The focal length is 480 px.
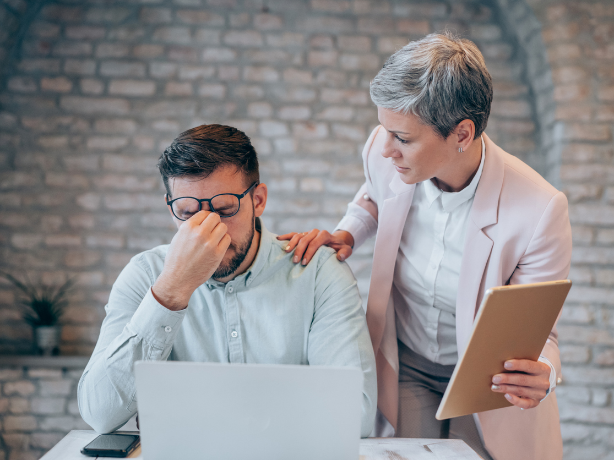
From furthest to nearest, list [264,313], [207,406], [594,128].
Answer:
[594,128] → [264,313] → [207,406]

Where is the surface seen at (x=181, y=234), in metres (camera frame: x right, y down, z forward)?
(-0.31, 0.01, 1.18)

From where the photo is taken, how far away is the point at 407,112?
1.20m

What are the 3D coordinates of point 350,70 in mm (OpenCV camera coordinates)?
(257, -941, 2831)

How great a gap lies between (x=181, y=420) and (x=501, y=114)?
265cm

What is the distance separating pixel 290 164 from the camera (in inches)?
112

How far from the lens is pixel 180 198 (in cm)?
126

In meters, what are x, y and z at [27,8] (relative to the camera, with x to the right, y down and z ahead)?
(-1.60, -1.27, 2.78)

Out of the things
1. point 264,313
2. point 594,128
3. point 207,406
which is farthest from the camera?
point 594,128

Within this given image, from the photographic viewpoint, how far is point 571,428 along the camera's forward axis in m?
2.57

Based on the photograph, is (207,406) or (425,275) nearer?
(207,406)

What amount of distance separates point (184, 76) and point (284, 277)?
1.87 m

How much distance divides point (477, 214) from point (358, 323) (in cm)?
45

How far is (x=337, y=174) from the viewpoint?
2.84 meters

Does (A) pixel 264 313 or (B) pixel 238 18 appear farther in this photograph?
(B) pixel 238 18

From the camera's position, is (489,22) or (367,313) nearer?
(367,313)

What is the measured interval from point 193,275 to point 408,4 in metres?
2.37

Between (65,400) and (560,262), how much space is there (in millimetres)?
2606

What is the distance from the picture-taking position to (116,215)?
2.83 metres

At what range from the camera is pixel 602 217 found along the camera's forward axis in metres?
2.51

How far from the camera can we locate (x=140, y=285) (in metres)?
1.34

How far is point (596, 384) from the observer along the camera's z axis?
2.56 m

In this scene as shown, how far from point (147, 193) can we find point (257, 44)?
1087mm
